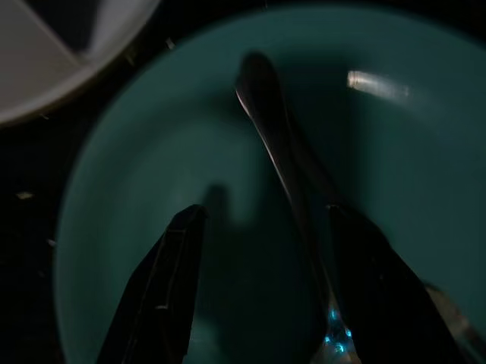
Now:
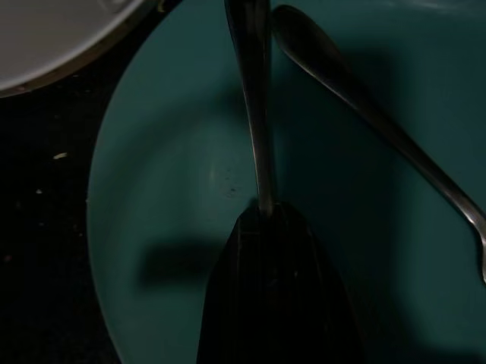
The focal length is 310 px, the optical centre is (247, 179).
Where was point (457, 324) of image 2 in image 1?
out of view
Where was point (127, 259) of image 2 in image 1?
[78, 307]
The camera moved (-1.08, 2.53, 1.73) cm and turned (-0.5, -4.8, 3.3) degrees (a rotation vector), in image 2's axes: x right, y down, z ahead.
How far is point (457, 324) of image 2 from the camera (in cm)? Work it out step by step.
In image 1: out of view, so can't triangulate
Depth ~ 10.5 cm
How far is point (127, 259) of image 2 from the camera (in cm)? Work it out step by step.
In image 1: (78, 307)
Lens distortion: small
Corrected for the turn = (78, 307) rotated by (0.5, 4.8, -3.3) degrees = (118, 307)
Parallax in y = 307 - 259 = 48 px
Pixels from centre = 307 - 179 = 128 px
Depth = (focal length * move down - pixels from centre * move ahead) / parallax = (310 * 2.53 - 128 * 1.73) / 48 = (784.3 - 221.44) / 48 = 562.86 / 48 = 11.7 cm
